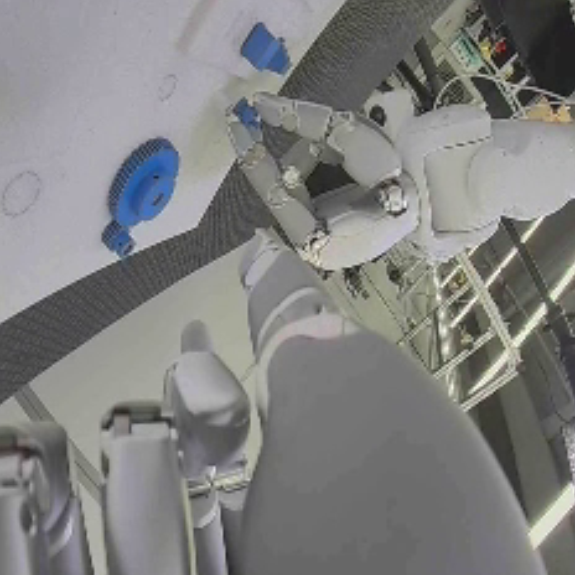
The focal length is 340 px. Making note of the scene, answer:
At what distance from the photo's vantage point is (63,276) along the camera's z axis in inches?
9.14

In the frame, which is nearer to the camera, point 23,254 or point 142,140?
point 23,254

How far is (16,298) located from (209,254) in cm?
38.9

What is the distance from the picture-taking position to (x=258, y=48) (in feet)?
0.720

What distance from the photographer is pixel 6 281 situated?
17.3 centimetres

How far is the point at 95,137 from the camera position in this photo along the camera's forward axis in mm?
178

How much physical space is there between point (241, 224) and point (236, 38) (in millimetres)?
405

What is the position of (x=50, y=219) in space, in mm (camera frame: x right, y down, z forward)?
(-149, -43, 184)

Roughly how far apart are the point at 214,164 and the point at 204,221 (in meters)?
0.108

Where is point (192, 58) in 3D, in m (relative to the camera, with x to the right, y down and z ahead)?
(-0.059, -0.120, 0.198)

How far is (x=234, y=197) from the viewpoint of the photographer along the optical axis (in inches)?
18.53

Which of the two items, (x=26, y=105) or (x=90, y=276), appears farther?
(x=90, y=276)

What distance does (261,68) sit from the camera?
0.749 feet

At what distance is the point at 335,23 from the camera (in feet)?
1.067

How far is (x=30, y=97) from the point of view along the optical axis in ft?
0.396

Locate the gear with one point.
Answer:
(144, 184)

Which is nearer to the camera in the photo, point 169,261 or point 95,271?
point 95,271

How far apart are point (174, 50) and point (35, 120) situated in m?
0.087
